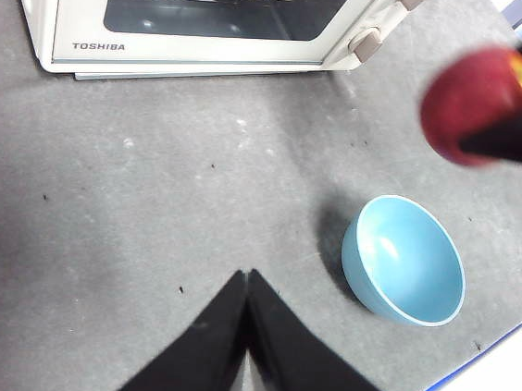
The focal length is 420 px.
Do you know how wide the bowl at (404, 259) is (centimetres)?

Around 11.9 cm

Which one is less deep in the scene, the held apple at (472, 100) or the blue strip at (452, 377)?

The held apple

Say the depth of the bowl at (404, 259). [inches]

Around 17.0 in

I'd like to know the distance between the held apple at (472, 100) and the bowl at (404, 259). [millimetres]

Around 241 mm

